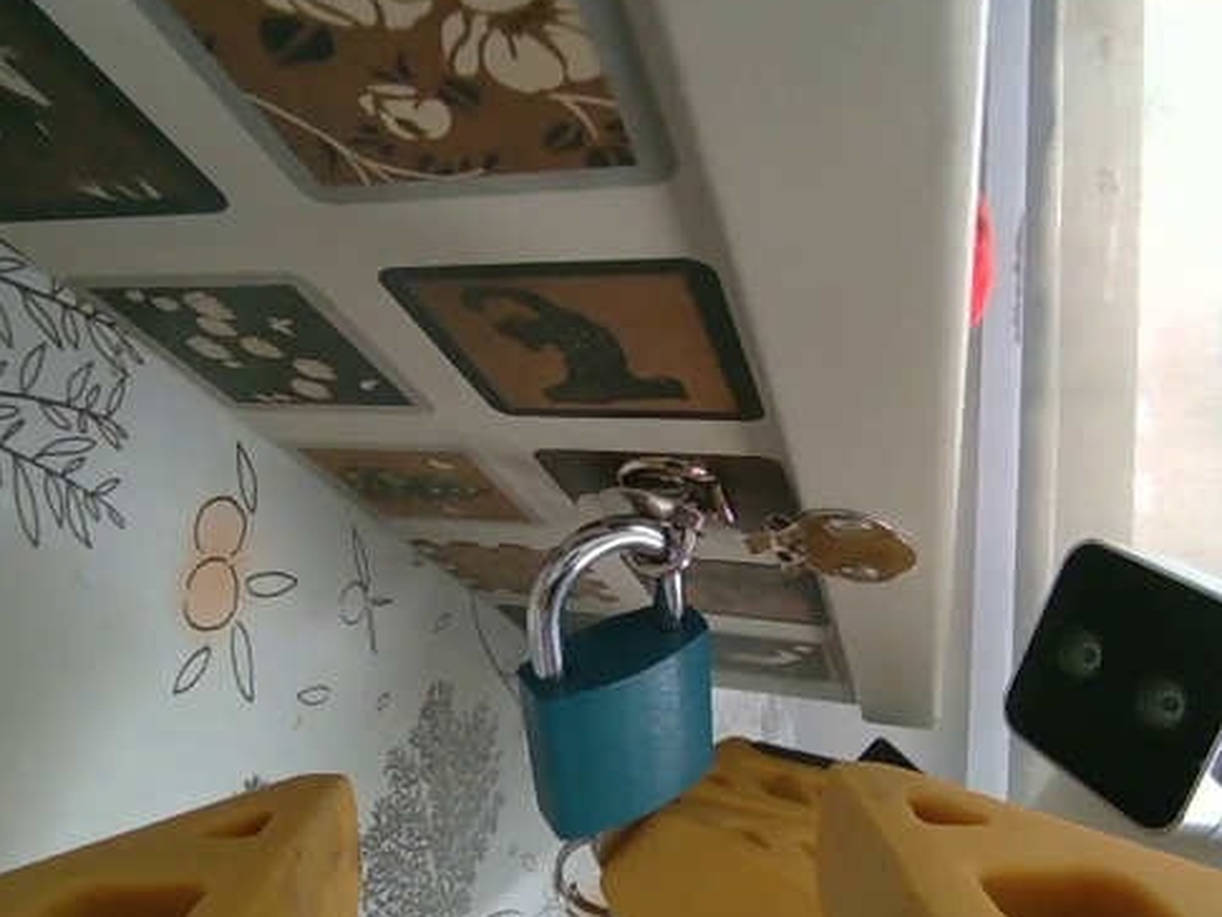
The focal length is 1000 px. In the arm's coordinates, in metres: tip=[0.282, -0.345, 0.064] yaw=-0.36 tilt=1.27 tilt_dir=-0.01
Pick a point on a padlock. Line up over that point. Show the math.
Padlock: pixel (616, 694)
Where the gripper would land: (145, 752)
Offset right in the picture ≈ 0.027 m
Offset up in the picture ≈ 0.003 m
Picture right, in the arm's axes = (cos(yaw), sin(yaw)) = (cos(-0.36), sin(-0.36)) = (0.936, -0.352)
Picture up, in the arm's axes = (-sin(yaw), cos(yaw)) = (0.352, 0.936)
Move = offset right × picture right + offset up × picture up = 0.027 × (0.936, -0.352) + 0.003 × (0.352, 0.936) = (0.026, -0.007) m
Target = tip + move = (0.282, -0.345) + (0.026, -0.007) = (0.308, -0.352) m
Distance to move = √(0.026² + (-0.007)²) = 0.027 m
Already lined up (within 0.02 m)? 0.027 ≥ 0.02, so no
